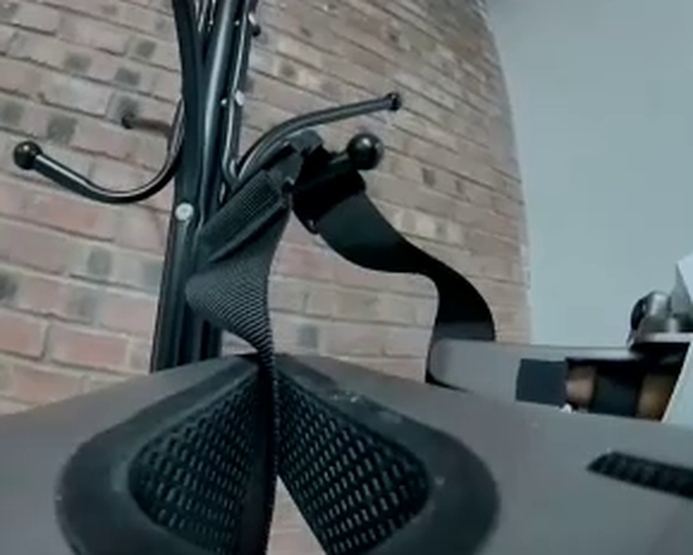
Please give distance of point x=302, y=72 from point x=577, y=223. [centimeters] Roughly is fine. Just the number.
82
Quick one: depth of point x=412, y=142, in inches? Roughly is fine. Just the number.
31
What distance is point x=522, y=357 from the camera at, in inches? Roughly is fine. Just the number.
7
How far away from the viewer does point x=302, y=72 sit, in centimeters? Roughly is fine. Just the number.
62
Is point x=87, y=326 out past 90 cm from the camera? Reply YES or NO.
NO.
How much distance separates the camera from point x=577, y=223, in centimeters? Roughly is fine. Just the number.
94
